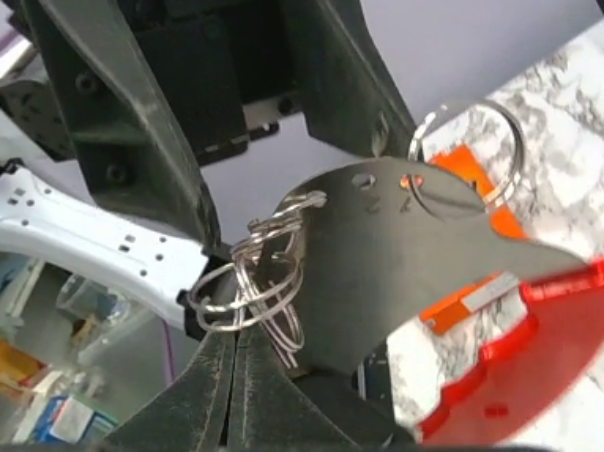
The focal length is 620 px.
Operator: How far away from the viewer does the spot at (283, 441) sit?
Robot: I'd estimate 7.7cm.
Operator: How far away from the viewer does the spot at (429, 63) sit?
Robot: I'd estimate 67.9cm.
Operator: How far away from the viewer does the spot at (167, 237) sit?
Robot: I'd estimate 50.1cm.
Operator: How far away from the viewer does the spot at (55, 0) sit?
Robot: I'd estimate 16.3cm.
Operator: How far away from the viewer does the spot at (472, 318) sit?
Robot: I'd estimate 48.6cm.
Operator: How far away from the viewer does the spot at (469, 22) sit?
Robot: I'd estimate 65.2cm.
